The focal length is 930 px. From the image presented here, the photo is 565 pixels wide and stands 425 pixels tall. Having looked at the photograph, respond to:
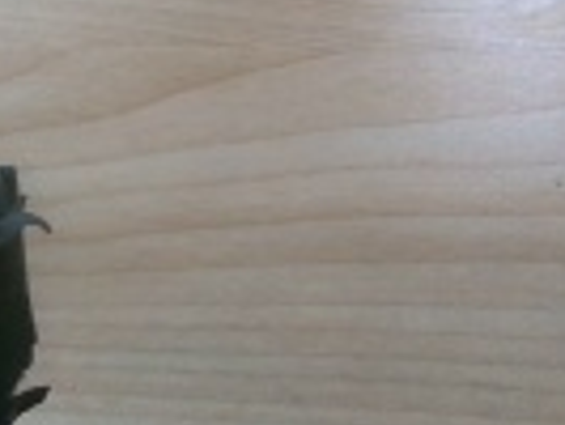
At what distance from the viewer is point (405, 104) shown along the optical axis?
17.4 cm

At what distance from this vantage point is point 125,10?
0.666 feet

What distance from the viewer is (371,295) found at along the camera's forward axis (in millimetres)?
145

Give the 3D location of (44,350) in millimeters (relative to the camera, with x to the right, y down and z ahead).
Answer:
(-37, 21, 146)

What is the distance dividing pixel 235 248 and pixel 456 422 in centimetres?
4.7

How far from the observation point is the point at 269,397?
13.6cm

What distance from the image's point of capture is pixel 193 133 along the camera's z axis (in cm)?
17.4

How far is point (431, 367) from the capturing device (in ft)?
0.446

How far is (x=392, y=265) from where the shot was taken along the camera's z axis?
0.149 meters

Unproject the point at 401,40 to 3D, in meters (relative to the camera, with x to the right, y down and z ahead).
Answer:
(0.024, -0.035, 0.186)

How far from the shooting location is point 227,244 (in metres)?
0.156

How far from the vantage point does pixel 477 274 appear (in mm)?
146

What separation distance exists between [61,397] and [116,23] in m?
0.092

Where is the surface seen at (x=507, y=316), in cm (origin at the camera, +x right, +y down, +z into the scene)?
(3.4, 1.6, 14.0)

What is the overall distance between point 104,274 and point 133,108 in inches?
1.60
